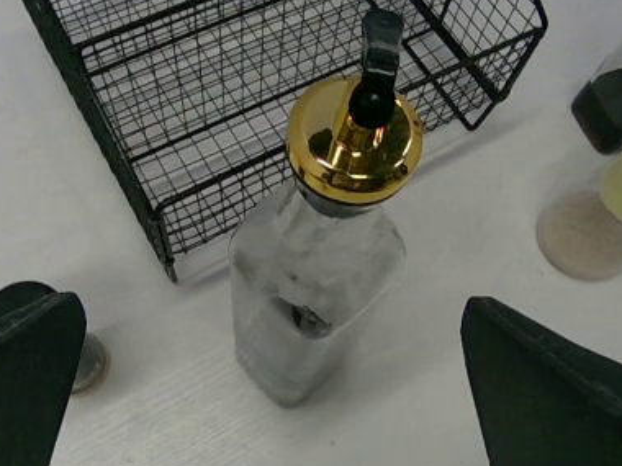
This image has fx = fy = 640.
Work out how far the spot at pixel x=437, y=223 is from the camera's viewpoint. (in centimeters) 44.4 centimeters.
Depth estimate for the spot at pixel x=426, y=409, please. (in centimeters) 39.3 centimeters.
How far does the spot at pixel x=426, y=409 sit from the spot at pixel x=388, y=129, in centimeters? 27.6 centimeters.
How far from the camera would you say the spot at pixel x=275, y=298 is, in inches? 8.9 inches.
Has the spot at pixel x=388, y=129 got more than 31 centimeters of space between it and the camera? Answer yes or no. No.
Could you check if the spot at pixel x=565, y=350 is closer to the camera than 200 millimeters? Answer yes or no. Yes.
